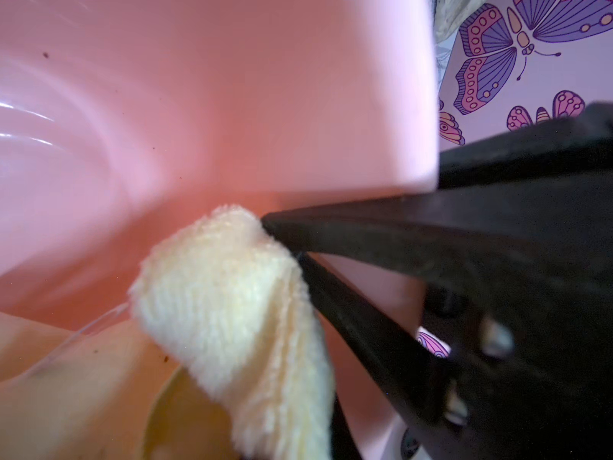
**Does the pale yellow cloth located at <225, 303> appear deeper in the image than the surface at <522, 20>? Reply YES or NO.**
NO

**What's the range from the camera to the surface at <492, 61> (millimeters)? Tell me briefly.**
In this image, the depth of the surface at <492, 61> is roughly 508 millimeters.

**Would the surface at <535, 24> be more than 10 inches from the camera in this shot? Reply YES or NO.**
YES

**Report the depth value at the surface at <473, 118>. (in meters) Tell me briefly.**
From the viewpoint of this photo, the surface at <473, 118> is 0.591 meters away.

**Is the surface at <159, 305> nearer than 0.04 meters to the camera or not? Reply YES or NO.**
NO

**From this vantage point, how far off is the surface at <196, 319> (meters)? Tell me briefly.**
From the viewpoint of this photo, the surface at <196, 319> is 0.055 meters away.

